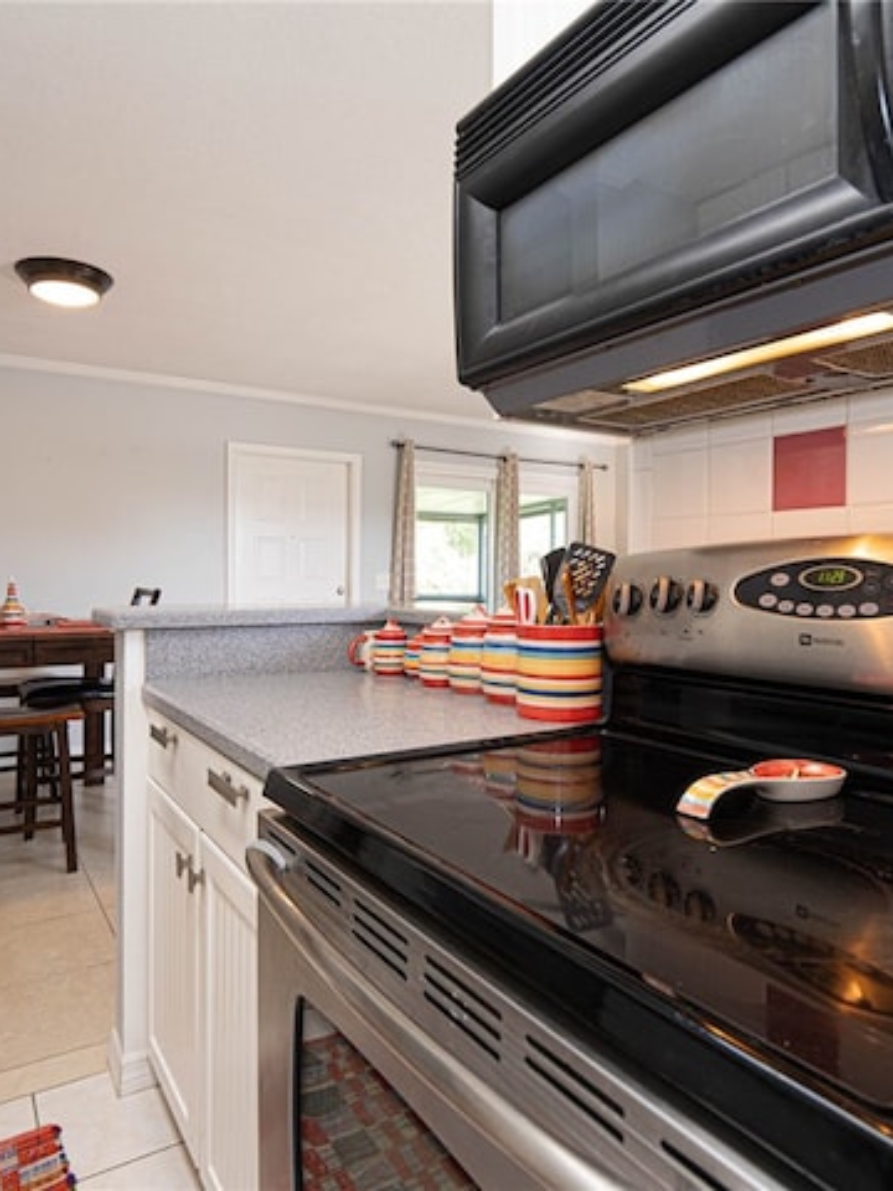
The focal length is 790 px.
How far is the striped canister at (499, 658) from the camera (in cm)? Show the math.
Opposite edges: (502, 611), (499, 704)
Actual size ≈ 17.1 cm
Apparent size = √((502 - 499)² + (704 - 611)²) = 93 px
Depth = focal length · actual size / apparent size = 790 · 17.1 / 93 = 145.3 cm
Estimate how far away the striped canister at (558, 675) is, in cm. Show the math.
Opposite edges: (558, 625), (558, 725)
Actual size ≈ 15.6 cm
Apparent size = 725 - 625 = 100 px
Depth = focal length · actual size / apparent size = 790 · 15.6 / 100 = 123.2 cm
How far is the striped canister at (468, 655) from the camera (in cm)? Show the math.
Opposite edges: (476, 605), (468, 694)
Actual size ≈ 17.9 cm
Apparent size = √((476 - 468)² + (694 - 605)²) = 89 px
Depth = focal length · actual size / apparent size = 790 · 17.9 / 89 = 158.9 cm
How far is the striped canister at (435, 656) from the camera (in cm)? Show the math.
Opposite edges: (439, 617), (434, 687)
Actual size ≈ 14.9 cm
Apparent size = √((439 - 434)² + (687 - 617)²) = 70 px
Depth = focal length · actual size / apparent size = 790 · 14.9 / 70 = 168.2 cm
